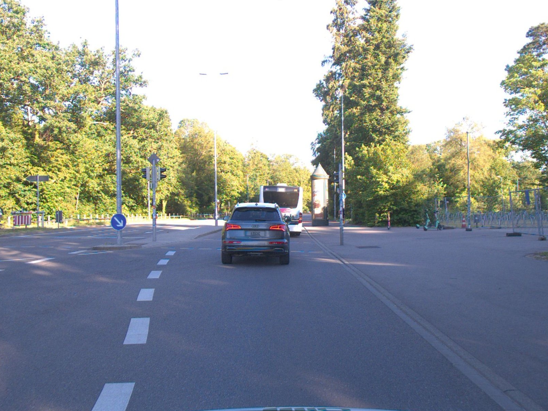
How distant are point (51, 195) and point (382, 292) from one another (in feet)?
168

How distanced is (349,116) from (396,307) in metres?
58.5

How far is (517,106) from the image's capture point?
197 ft

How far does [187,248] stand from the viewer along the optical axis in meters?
19.4

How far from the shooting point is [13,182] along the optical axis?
166ft

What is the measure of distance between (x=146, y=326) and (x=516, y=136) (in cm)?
6217

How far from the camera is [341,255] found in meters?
17.4

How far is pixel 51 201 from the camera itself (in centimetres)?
5565

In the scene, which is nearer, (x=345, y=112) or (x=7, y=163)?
(x=7, y=163)

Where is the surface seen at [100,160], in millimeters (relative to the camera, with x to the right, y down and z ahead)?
(-20309, -4994, 64888)

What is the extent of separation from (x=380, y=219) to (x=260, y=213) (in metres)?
30.6

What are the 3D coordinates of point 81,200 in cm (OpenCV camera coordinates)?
(-2321, -60, 6671)

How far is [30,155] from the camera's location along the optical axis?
195 feet

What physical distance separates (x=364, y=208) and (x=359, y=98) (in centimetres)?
1581

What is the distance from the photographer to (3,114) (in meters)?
55.9

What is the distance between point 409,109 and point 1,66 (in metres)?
41.7

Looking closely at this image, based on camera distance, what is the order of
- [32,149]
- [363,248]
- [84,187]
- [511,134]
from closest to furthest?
[363,248] → [32,149] → [84,187] → [511,134]

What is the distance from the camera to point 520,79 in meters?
61.0

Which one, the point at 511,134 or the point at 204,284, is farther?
the point at 511,134

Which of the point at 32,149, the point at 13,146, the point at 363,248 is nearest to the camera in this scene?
the point at 363,248

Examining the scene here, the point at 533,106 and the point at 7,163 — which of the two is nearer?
the point at 7,163

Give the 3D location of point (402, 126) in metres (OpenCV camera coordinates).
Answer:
(14.67, -8.55, 62.81)

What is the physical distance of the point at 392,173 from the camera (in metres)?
44.3
